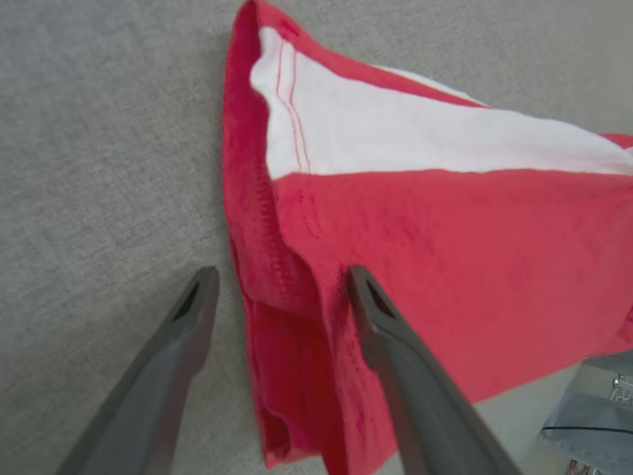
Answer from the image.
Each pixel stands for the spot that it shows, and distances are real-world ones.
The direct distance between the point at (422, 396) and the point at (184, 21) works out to 0.134 meters.
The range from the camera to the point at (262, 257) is 0.107 meters.
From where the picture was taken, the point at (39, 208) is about 0.084 meters away.
